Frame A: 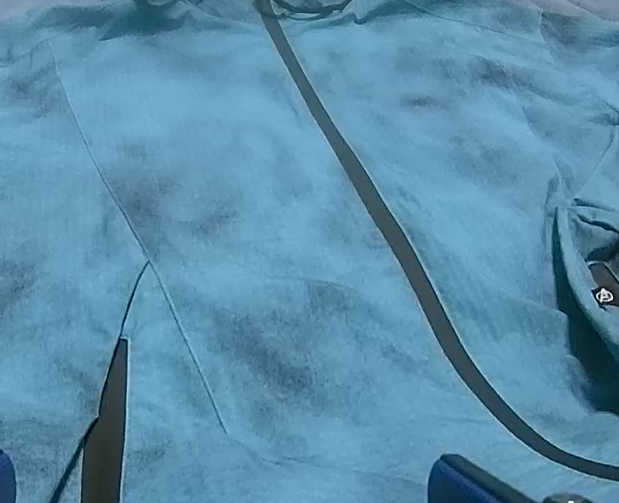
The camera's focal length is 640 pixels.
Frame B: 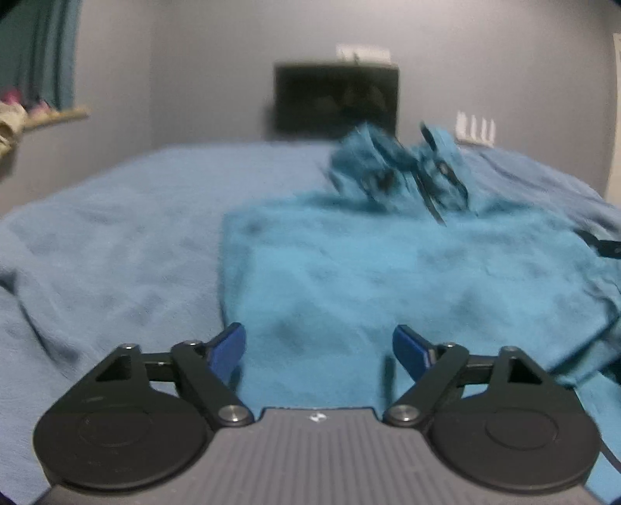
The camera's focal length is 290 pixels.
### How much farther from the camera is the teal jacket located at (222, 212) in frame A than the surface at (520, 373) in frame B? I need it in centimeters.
30.4 centimeters

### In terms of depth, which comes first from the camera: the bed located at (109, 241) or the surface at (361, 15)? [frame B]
the bed located at (109, 241)

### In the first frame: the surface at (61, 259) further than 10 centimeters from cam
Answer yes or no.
yes

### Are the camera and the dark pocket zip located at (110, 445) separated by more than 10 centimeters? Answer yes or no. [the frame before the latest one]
yes

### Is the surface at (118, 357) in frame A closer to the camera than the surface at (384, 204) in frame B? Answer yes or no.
yes

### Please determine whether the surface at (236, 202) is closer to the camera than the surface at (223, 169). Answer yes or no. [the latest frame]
yes

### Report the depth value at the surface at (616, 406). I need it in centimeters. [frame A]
roughly 29.9 centimeters

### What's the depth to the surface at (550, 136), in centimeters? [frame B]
roughly 148.5 centimeters

